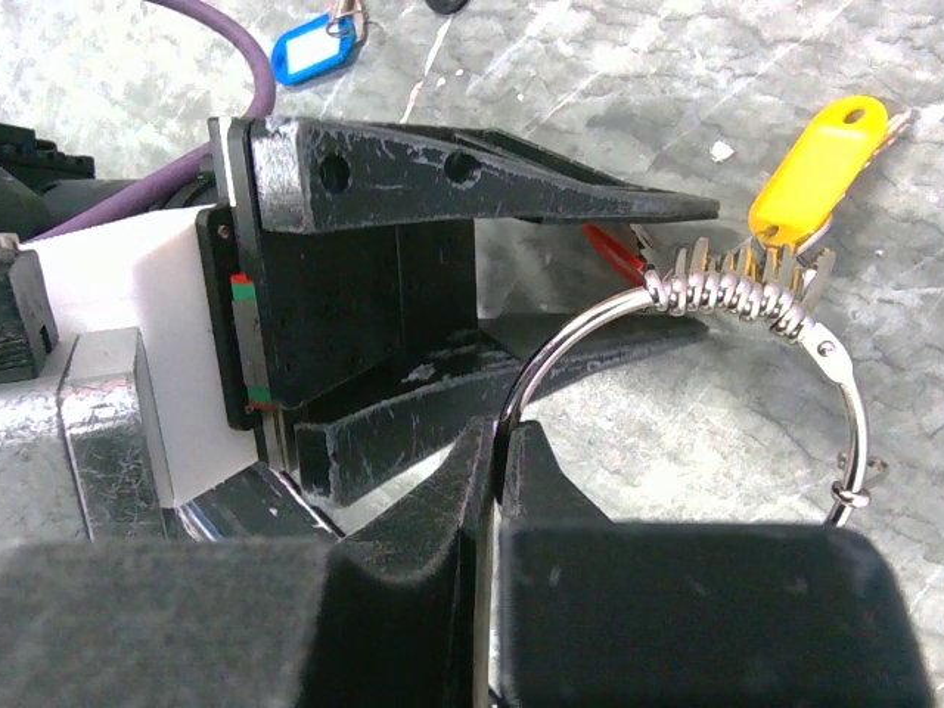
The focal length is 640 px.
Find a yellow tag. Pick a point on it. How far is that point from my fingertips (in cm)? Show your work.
Where the fingertips would meet: pixel (510, 431), depth: about 14.9 cm
Yellow tag: pixel (847, 132), depth: about 16.7 cm
Ahead = object depth - fingertip depth = 16.7 - 14.9 = 1.8 cm
Right of the fingertips: about 8.8 cm
Down from the fingertips: about -7.6 cm
Distance = sqrt(ahead^2 + right^2 + down^2) = sqrt(1.8^2 + 8.8^2 + (-7.6)^2) = 11.8 cm
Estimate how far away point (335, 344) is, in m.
0.152
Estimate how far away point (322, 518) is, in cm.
30.0
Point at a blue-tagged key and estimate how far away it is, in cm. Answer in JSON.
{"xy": [313, 50], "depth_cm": 26.4}
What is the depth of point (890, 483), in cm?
18.8
